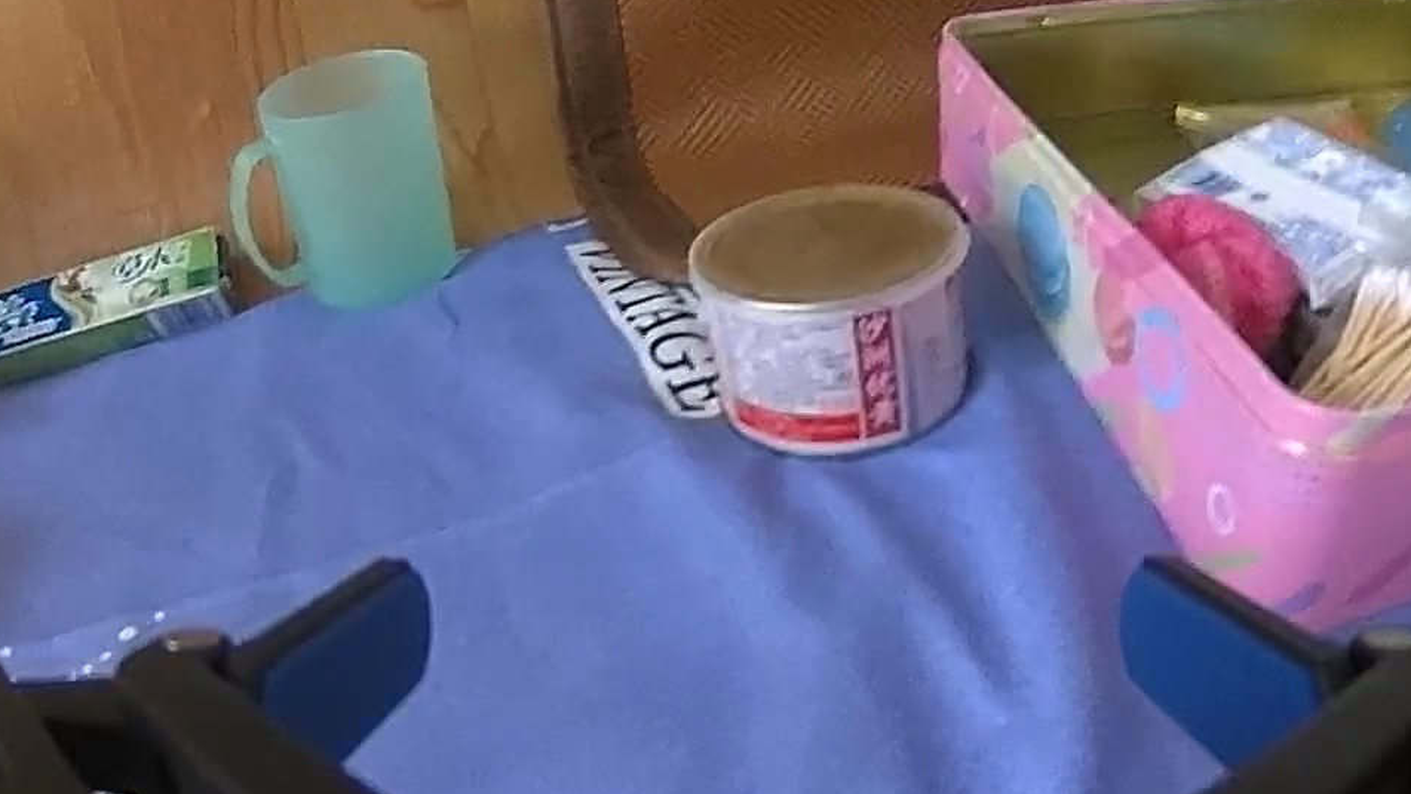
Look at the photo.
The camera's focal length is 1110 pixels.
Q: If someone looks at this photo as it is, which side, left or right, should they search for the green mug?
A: left
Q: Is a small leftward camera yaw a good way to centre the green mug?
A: yes
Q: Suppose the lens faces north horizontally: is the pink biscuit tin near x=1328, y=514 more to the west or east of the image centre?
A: east
